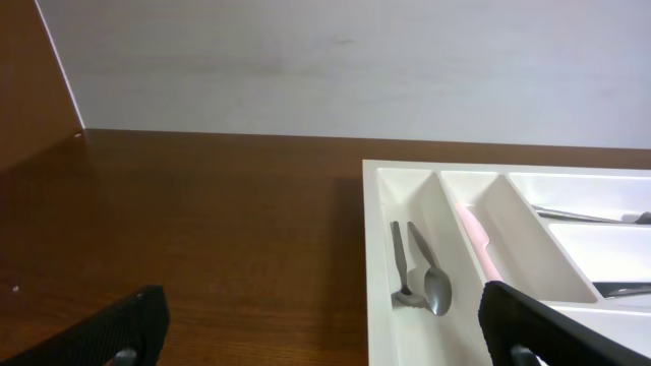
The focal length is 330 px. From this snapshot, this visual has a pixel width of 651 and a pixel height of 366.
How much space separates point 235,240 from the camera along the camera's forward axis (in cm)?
37.5

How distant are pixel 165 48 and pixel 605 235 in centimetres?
67.2

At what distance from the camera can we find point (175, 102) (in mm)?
614

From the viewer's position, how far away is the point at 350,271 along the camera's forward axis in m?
0.33

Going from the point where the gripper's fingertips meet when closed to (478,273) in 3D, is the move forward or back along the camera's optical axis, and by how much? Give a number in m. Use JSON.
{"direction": "forward", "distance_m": 0.172}

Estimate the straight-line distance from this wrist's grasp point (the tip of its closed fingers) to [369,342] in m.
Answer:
0.14

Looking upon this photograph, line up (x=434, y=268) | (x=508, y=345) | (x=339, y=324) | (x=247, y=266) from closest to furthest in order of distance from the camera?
(x=508, y=345) < (x=339, y=324) < (x=434, y=268) < (x=247, y=266)

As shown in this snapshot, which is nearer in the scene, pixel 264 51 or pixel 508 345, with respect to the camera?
pixel 508 345

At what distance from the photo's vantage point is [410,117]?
592 millimetres

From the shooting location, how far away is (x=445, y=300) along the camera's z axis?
0.969 feet

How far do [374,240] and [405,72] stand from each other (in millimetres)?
358

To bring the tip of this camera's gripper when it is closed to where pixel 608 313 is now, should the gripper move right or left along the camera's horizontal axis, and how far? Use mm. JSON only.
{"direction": "right", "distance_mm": 206}

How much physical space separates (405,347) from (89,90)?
695mm

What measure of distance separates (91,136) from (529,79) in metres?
0.80

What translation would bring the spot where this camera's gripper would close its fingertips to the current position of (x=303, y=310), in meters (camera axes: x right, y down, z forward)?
(-0.020, 0.079, 0.199)

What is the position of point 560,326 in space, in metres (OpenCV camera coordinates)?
(0.047, 0.029, 0.066)

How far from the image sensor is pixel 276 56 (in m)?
0.56

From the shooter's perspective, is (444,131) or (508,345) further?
(444,131)

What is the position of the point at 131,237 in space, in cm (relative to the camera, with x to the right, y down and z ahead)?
(-22.4, 6.1, 37.7)

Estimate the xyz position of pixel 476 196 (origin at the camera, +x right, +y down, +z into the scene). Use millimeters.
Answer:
(191, 16, 420)

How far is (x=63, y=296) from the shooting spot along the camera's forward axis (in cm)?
30.5

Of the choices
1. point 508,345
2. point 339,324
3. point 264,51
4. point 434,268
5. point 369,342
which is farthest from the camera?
point 264,51

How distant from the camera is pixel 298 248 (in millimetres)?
364

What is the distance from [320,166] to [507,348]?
453mm

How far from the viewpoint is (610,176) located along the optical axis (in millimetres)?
404

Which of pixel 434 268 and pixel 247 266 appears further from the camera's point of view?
pixel 247 266

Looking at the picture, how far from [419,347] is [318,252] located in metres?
0.14
